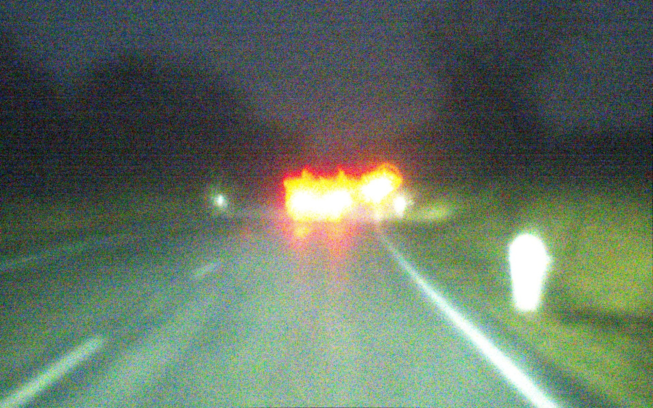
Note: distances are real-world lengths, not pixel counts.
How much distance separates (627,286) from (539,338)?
713cm

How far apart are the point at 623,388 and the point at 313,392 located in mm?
2323

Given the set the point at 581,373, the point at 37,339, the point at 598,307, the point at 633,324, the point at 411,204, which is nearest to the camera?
the point at 581,373

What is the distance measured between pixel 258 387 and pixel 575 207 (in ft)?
78.2

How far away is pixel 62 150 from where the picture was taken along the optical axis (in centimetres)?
4569

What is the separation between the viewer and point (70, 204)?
4254 cm

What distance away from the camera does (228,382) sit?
29.5ft

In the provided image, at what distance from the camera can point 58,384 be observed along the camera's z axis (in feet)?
28.8

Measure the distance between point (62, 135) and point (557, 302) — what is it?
37.4m

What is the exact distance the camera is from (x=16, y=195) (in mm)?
40190

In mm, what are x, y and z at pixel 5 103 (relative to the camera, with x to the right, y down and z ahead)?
(-12176, -3672, 44582)

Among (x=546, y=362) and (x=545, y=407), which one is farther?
(x=546, y=362)

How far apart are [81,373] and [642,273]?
37.7 ft

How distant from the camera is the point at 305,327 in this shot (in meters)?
12.3

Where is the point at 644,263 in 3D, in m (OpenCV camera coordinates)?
(5.32, 1.05, 19.35)

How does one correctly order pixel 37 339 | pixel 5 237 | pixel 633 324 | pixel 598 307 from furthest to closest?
pixel 5 237 > pixel 598 307 > pixel 633 324 > pixel 37 339

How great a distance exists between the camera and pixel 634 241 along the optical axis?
22.2m

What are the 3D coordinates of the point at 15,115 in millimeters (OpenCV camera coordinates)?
(-11979, -3252, 45137)

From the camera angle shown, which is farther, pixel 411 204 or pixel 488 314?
pixel 411 204

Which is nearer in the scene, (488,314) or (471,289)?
(488,314)

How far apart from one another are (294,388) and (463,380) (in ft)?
4.54

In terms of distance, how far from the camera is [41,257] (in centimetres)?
2333

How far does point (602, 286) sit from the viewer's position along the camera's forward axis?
18.0 metres
